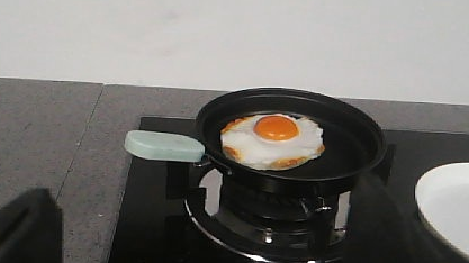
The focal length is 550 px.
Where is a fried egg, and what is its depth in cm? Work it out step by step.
Location: (278, 142)
Edges: (222, 141), (321, 141)
Size in pixels = 321 − 222 = 99 px
Actual size ≈ 9.0 cm
Distance = focal length × actual size ÷ size in pixels = 550 × 9.0 ÷ 99 = 50.0 cm
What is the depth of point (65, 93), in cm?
73.3
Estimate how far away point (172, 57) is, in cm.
76.2
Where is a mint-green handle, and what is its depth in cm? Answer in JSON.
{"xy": [151, 145], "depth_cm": 39.0}
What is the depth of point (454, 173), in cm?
57.3
